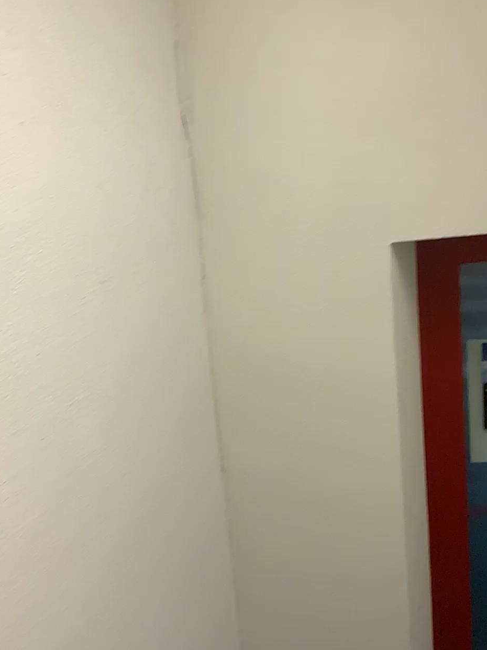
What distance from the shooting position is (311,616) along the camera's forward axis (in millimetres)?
2497

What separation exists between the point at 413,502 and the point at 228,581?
26.8 inches

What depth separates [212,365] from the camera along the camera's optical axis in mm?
2300

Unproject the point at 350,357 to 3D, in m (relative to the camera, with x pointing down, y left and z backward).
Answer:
(0.09, -0.29, -2.29)

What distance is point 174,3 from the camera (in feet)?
6.73

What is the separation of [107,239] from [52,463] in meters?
0.50

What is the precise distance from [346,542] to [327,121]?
119cm

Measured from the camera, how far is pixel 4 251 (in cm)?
148

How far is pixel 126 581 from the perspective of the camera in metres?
1.90

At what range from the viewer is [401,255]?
96.5 inches

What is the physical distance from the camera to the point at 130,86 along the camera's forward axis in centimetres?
190

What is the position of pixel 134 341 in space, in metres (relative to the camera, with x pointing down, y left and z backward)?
(0.04, 0.25, -1.95)

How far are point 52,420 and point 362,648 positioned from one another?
54.6 inches

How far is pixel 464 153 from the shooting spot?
7.15ft

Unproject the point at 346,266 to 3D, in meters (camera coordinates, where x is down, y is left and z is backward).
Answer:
(-0.16, -0.28, -2.24)

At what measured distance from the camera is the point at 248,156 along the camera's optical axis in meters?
2.16

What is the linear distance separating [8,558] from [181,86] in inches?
47.8
